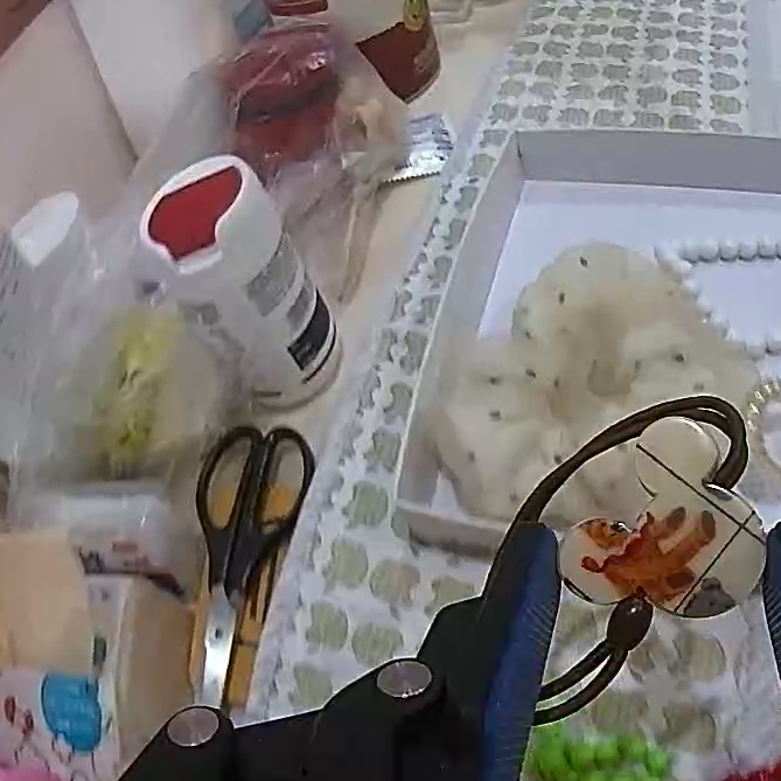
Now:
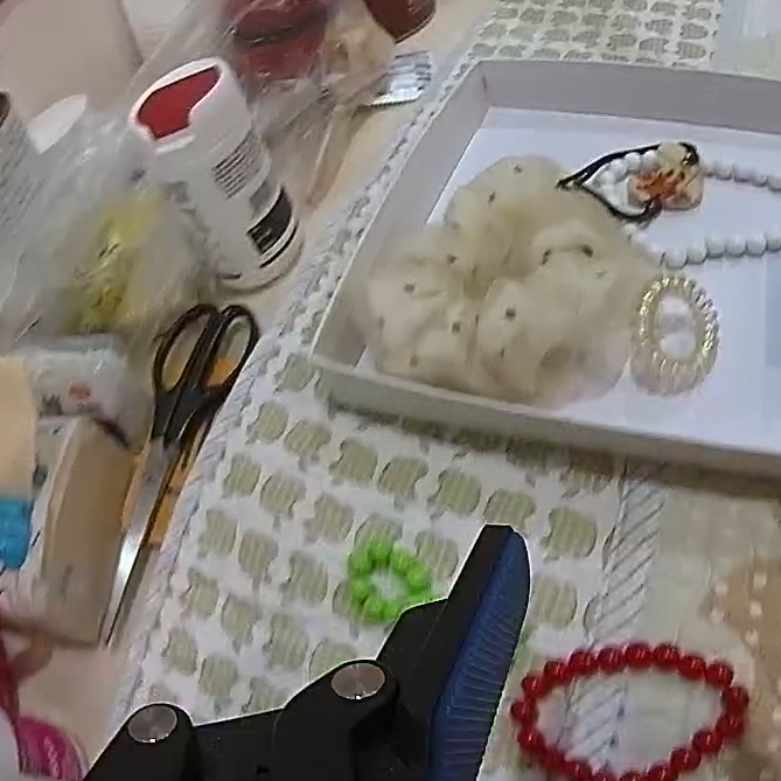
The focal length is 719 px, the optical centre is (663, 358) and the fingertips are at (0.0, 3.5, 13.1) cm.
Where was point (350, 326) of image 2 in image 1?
[434, 458]
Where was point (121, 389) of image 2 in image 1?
[168, 535]
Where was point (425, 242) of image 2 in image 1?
[496, 354]
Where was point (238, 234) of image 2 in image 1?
[276, 351]
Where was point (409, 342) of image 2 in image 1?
[504, 477]
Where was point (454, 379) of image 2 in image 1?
[555, 511]
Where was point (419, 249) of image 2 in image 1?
[491, 363]
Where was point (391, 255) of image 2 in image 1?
[458, 371]
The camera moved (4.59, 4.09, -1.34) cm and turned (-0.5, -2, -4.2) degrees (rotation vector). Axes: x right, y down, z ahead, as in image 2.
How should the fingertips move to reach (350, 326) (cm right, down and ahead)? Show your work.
Match in image 1: (434, 458)
Lens distortion: significant, but it mostly cancels in the depth
With the camera's turn undone = (434, 458) rotated by (0.5, 2, 4.2) degrees = (455, 435)
Parallax in y = 435 − 326 = 109 px
Pixels from centre = 435 − 358 = 77 px
Depth = (focal length × move down − pixels from centre × move ahead) / parallax = (719 × 4.09 − 77 × (-1.34)) / 109 = (2940.71 − (-103.18)) / 109 = 3043.89 / 109 = 27.9 cm
Right of the camera ≈ -13.0 cm
Down from the camera ≈ -1.3 cm
Offset = (right, down, depth) − fingertips = (-13.0, -1.3, 27.9) − (0.0, 3.5, 13.1) = (-13.0, -4.8, 14.8) cm
If I closed now, would that point be between the fingertips? no
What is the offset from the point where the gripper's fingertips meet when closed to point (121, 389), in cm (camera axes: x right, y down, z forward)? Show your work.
Match in image 1: (168, 535)
Lens distortion: too large to triangulate
Estimated depth ≈ 24.8 cm
Right of the camera ≈ -23.7 cm
Down from the camera ≈ 1.3 cm
Offset = (right, down, depth) − fingertips = (-23.7, 1.3, 24.8) − (0.0, 3.5, 13.1) = (-23.7, -2.2, 11.7) cm
If I closed now, would that point be between the fingertips? no
